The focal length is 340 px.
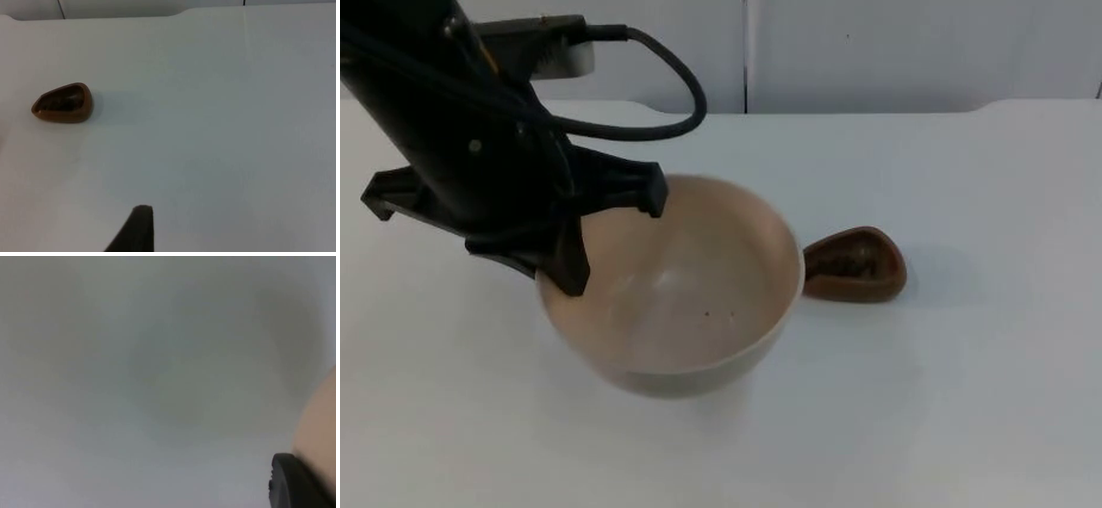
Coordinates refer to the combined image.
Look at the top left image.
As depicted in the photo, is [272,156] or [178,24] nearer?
[272,156]

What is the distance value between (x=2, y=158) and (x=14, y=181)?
0.172 feet

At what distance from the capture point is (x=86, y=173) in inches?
18.66

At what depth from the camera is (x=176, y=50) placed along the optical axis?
64.9cm

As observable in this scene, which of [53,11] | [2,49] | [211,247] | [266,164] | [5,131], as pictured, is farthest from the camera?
[53,11]

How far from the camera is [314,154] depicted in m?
0.46

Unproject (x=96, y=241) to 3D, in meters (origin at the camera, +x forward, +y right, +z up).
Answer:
(0.406, -0.087, -0.140)

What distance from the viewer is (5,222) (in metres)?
0.43

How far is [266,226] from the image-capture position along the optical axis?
1.315ft

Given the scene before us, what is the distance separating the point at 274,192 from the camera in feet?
1.41

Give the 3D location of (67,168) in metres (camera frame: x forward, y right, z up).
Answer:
(0.482, -0.144, -0.060)

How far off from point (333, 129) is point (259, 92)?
12.5 cm

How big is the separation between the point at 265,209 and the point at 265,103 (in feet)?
0.61

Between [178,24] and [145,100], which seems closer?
[145,100]

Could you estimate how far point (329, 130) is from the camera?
1.611 feet

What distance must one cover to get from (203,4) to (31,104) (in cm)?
41.5

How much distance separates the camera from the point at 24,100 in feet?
1.92
